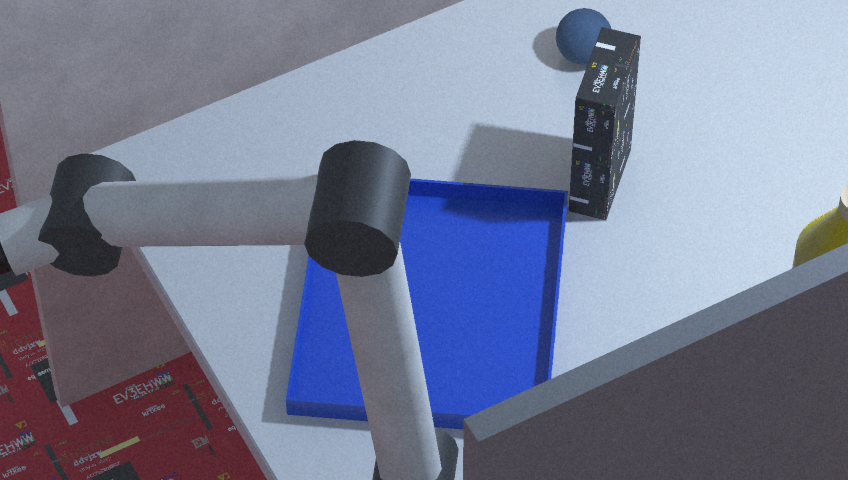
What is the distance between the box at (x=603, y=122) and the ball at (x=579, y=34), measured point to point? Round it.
About 0.2 m.
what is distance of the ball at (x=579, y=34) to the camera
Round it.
About 2.7 m.
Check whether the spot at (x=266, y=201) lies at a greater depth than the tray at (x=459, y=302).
No.
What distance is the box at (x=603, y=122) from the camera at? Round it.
About 2.5 m.
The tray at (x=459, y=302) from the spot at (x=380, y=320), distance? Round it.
About 0.5 m.
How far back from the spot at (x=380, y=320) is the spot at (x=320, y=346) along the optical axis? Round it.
About 0.5 m.
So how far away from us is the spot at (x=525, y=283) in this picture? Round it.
About 2.6 m.
